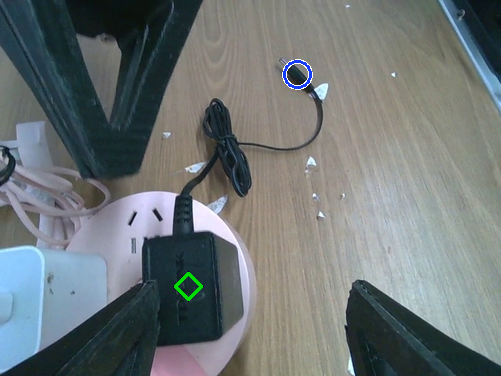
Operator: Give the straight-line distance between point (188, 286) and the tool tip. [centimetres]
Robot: 2.1 centimetres.
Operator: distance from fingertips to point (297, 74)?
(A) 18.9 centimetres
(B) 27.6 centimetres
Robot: (A)
